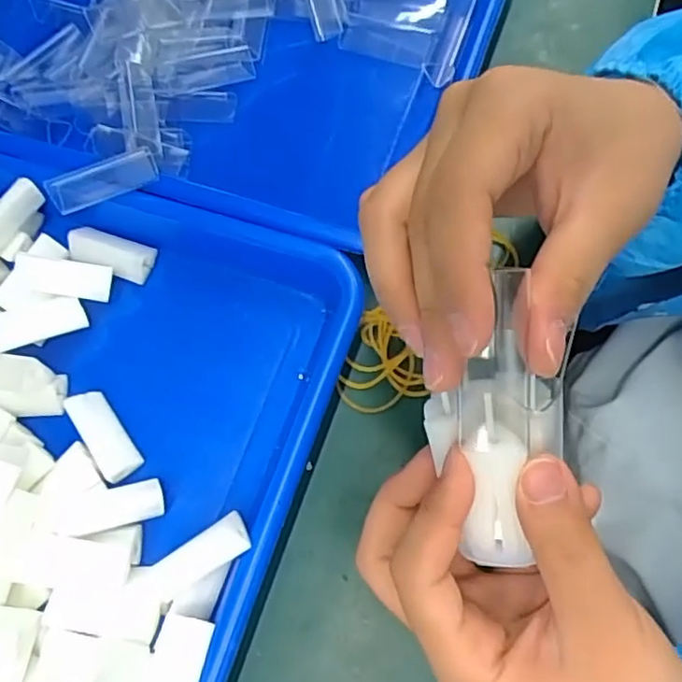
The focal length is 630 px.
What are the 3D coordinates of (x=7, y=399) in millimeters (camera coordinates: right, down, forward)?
(-164, 29, 310)

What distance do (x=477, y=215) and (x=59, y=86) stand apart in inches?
12.34

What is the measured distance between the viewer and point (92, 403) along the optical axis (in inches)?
12.43

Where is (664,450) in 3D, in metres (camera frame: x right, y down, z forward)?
(0.172, 0.058, 0.336)

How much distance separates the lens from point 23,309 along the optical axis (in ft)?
1.04

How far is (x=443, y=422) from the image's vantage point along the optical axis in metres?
0.20

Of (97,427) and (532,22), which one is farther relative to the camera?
(532,22)

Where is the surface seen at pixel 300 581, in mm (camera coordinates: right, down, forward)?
(-19, 110, 289)

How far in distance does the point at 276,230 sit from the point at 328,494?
0.13 meters

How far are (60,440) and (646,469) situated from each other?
307mm

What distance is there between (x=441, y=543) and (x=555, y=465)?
4.1 cm

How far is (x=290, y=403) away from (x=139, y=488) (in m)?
0.08

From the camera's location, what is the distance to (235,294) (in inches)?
13.40

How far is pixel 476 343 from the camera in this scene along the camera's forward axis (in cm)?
17.0

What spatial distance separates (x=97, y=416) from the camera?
1.031ft

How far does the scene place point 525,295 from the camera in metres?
0.18

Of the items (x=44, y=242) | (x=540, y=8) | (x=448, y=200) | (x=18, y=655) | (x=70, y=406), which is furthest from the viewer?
(x=540, y=8)

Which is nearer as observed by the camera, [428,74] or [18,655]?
[18,655]

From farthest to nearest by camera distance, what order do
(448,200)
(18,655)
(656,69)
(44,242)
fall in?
(44,242) > (18,655) > (656,69) > (448,200)

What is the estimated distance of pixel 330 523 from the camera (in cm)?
29.8

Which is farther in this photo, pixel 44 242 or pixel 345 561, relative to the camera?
pixel 44 242

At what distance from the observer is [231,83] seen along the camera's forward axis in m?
0.38

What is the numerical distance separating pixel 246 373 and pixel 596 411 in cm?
19.8
